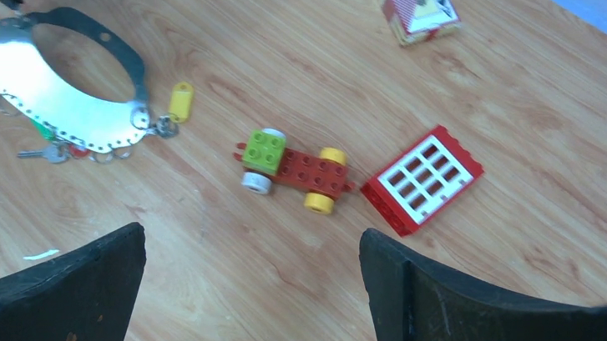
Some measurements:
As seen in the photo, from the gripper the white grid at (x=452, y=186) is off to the right.
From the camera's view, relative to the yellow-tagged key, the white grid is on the right.
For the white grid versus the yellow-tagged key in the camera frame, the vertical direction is down.
